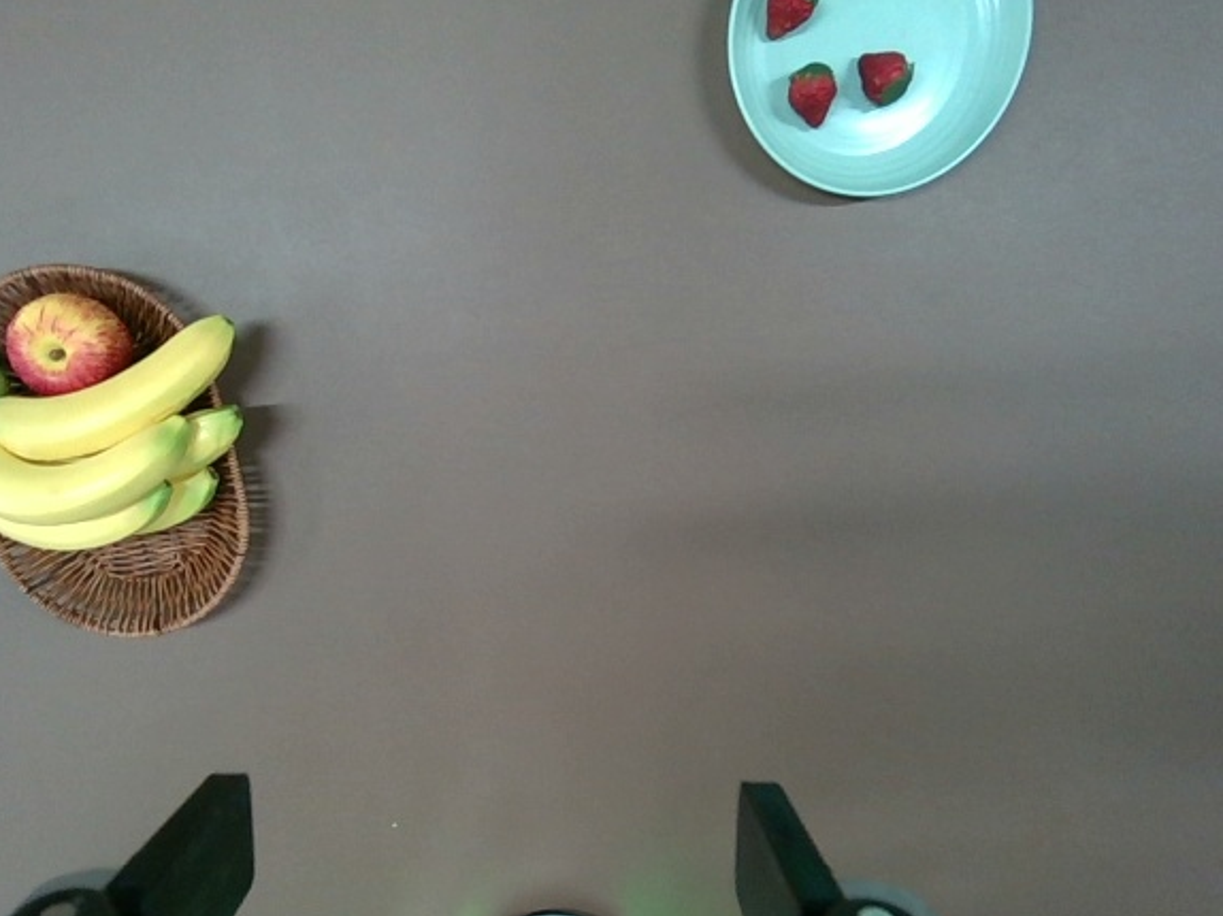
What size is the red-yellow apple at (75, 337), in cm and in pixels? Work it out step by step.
Physical span ≈ 7.5 cm
Edge pixels: (8, 360), (121, 322)
Span in the image = sqrt((121 - 8)^2 + (360 - 322)^2) = 119 px
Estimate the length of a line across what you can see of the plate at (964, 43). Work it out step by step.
Physical span ≈ 18.3 cm
Edge pixels: (736, 95), (1013, 95)
Span in the image = 1013 - 736 = 277 px
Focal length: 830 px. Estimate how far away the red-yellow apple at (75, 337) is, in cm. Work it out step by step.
Depth = focal length * physical span / span in the image = 830 * 7.5 / 119 = 52.3 cm
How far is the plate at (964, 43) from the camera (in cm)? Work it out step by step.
Depth = focal length * physical span / span in the image = 830 * 18.3 / 277 = 54.8 cm
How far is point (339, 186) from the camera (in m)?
0.583
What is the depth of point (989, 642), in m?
0.670
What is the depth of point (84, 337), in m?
0.546
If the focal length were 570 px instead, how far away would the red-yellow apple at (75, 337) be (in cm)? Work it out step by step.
Depth = focal length * physical span / span in the image = 570 * 7.5 / 119 = 35.9 cm
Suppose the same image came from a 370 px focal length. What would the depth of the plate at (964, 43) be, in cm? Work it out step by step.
Depth = focal length * physical span / span in the image = 370 * 18.3 / 277 = 24.4 cm
